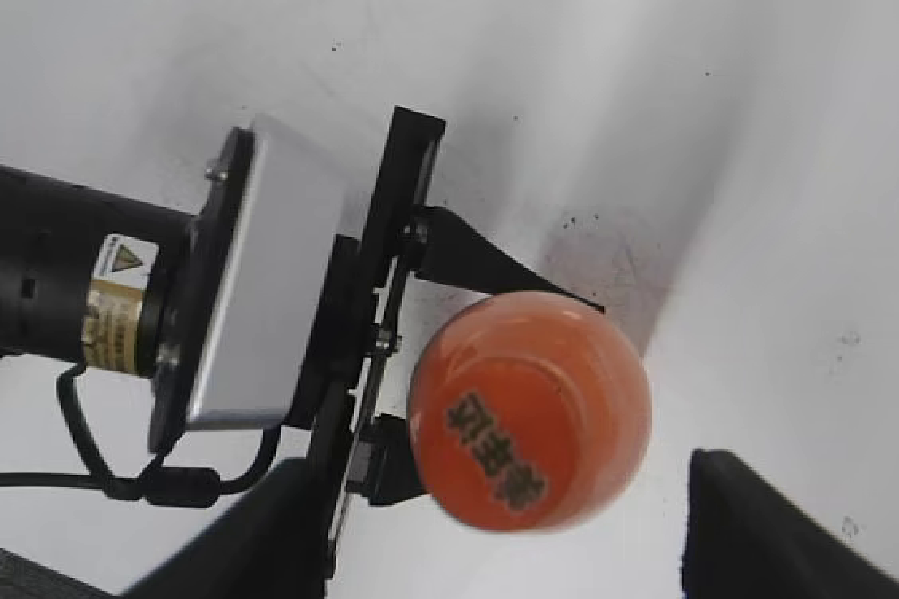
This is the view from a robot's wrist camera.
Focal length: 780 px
(1) What's the distance between the gripper's fingertips and the label at (121, 271) (cm)? Digits only.
Solution: 17.8
(2) How far forward until the jaws are level with the orange cap at (529, 405) (cm)? Digits only.
Solution: 2.4
(3) What horizontal-and-vertical displacement aligns the gripper with the orange cap at (529, 405) (cm)? Digits only. Use signs: + is right and down.
Solution: 0.5, -0.7
